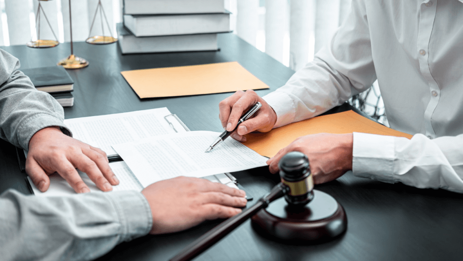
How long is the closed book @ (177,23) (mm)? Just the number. 251
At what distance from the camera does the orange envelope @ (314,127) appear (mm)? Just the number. 1158
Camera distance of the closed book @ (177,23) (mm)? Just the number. 1550
